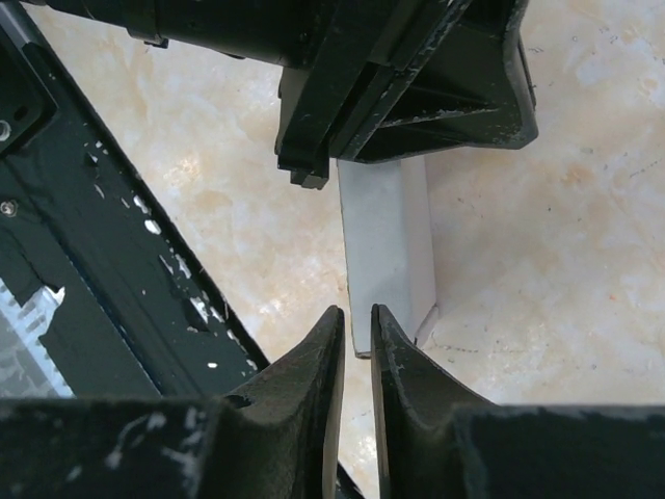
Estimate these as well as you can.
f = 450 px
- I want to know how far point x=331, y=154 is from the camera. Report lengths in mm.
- ~145 mm
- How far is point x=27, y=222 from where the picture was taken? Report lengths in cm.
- ~30.9 cm
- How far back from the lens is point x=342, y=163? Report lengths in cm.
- ~17.1 cm
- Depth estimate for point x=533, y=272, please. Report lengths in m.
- ~0.240 m
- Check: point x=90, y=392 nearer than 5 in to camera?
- no
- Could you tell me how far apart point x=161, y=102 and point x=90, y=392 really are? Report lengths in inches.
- ~7.6 in
